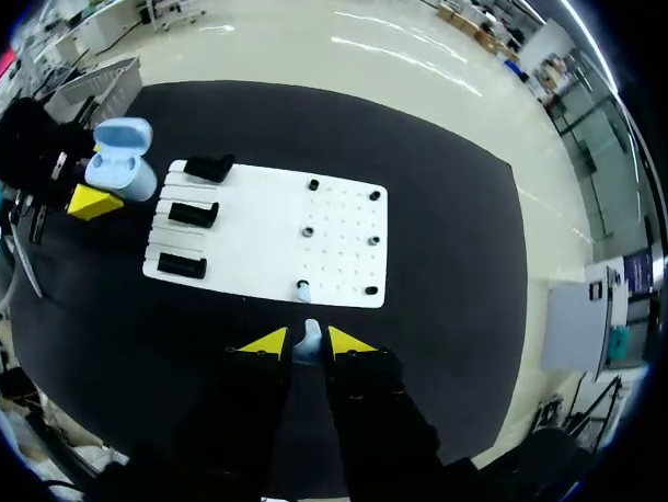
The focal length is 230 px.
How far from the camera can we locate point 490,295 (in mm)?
323

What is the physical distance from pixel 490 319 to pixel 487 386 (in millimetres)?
128

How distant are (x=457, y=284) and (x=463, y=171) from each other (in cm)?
20.9

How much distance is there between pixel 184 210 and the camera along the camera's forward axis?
0.21m

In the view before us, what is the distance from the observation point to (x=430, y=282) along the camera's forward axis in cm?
29.6

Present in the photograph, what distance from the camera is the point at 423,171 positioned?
333mm

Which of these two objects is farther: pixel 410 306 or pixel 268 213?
pixel 410 306

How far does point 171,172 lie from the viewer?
23.7 centimetres

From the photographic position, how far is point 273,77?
310mm

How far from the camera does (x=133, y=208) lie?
0.712 ft

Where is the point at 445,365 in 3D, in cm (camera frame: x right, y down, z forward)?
(16.4, 16.5, 27.9)

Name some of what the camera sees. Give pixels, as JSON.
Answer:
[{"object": "small white earbud", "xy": [307, 340]}]

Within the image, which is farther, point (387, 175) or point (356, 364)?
point (387, 175)

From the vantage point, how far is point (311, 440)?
21.8 centimetres

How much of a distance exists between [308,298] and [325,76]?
0.36 metres

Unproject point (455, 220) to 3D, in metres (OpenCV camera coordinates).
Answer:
(0.192, -0.046, 0.329)

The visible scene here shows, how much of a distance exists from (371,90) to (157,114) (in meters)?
0.38

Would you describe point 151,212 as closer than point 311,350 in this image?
No
